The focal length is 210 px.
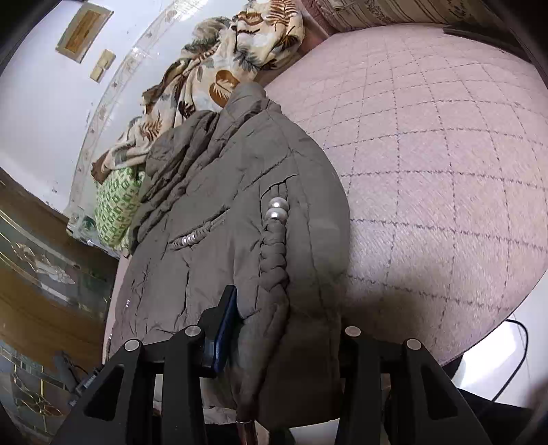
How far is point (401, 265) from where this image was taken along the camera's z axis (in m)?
0.091

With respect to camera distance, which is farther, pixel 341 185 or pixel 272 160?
pixel 272 160

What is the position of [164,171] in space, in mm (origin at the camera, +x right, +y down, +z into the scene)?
(-209, -127, 361)

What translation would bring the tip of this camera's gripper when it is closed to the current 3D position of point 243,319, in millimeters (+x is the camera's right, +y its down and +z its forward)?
(-14, 3, -35)

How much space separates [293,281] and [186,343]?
0.056m

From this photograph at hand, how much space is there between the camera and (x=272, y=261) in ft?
0.345

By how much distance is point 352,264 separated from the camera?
0.367ft

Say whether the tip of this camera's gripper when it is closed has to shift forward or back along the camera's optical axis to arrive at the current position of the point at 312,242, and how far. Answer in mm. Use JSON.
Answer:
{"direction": "back", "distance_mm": 20}

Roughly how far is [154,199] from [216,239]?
0.305 metres

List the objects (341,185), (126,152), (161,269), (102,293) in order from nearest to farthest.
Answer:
(341,185) < (161,269) < (126,152) < (102,293)

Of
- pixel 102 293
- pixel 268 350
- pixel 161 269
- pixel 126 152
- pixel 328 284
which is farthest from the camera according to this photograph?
pixel 102 293

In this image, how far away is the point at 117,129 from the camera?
789mm

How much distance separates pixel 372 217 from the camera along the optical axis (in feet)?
0.370

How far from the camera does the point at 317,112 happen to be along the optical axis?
0.702 ft

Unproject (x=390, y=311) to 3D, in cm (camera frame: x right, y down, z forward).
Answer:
(5.8, 3.7, 8.6)

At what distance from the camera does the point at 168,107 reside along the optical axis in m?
0.582

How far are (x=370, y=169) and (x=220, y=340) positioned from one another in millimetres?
132

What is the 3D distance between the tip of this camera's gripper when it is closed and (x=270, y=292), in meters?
0.036

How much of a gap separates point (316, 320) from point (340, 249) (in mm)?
41

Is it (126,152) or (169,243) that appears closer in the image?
(169,243)

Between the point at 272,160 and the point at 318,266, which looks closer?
the point at 318,266

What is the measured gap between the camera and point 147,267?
0.936 ft

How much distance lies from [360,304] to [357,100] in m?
0.192

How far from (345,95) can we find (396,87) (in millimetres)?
67

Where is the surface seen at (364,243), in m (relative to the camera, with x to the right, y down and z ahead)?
(0.053, 0.004, 0.111)

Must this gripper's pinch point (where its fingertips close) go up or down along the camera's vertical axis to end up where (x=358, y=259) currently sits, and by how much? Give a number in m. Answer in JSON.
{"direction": "up", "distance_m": 0.023}

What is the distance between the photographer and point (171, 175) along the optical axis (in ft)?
1.185
